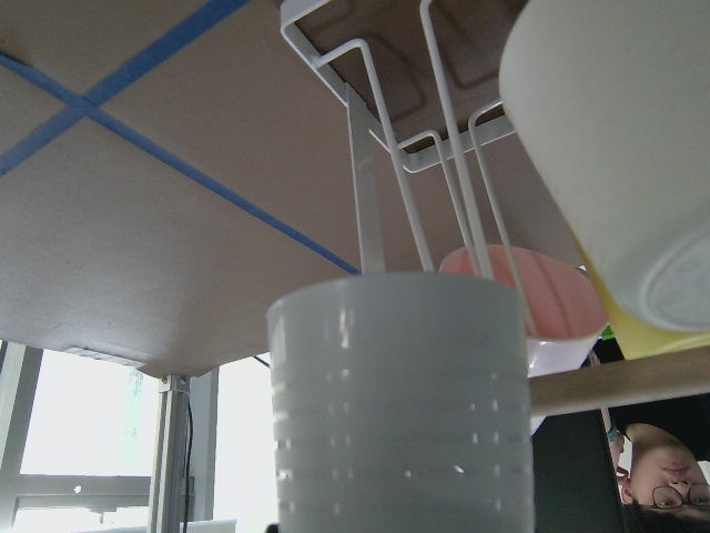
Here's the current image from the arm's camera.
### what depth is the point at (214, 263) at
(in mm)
443 millimetres, roughly.

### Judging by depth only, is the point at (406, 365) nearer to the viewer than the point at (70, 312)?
yes

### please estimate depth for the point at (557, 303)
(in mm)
About 250 millimetres from the camera.

